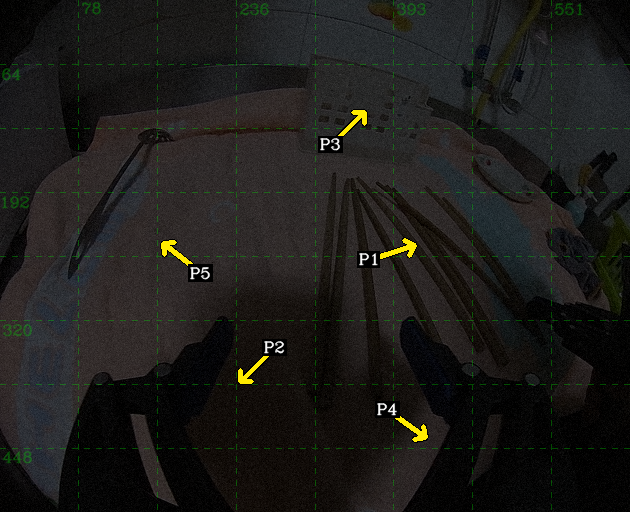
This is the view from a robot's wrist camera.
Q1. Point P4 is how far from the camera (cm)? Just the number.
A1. 10.6

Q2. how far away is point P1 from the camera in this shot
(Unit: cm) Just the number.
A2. 21.9

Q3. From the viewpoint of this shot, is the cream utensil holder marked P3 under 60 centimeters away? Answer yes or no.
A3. yes

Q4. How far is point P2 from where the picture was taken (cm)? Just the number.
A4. 11.7

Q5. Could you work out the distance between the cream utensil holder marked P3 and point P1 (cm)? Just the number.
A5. 19.6

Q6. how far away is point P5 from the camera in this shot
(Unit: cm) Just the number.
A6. 16.9

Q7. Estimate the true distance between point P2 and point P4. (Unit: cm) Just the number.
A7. 11.7

